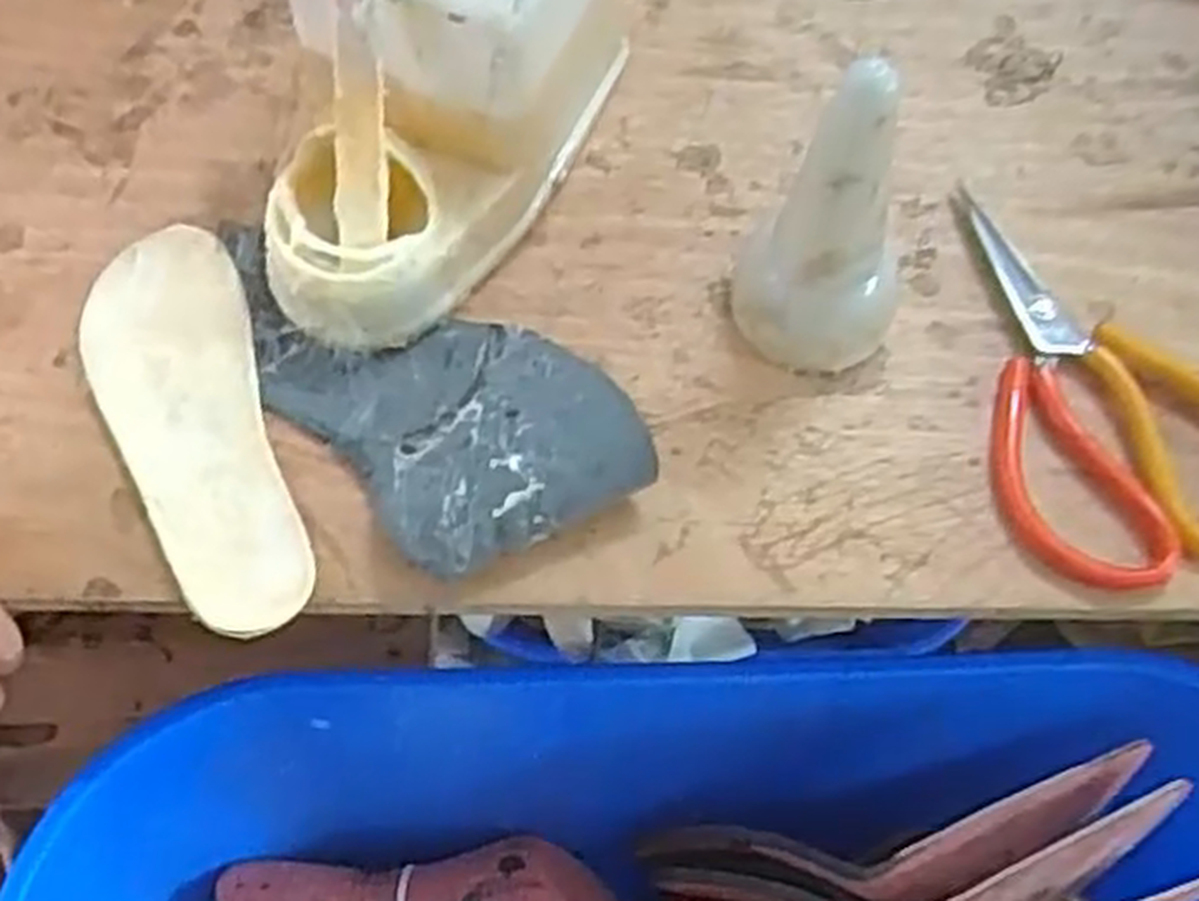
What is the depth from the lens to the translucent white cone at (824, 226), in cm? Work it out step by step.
Opposite edges: (852, 62), (852, 367)
Physical size across the line of sight ~ 11.6 cm
Size in pixels = 367 - 62 = 305 px
Focal length ~ 1200 px
Depth = focal length * physical size / size in pixels = 1200 * 11.6 / 305 = 45.6 cm
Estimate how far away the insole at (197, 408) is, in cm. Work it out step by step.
Opposite edges: (139, 240), (246, 640)
Physical size across the line of sight ~ 16.7 cm
Size in pixels = sqrt((246 - 139)**2 + (640 - 240)**2) = 414 px
Depth = focal length * physical size / size in pixels = 1200 * 16.7 / 414 = 48.4 cm
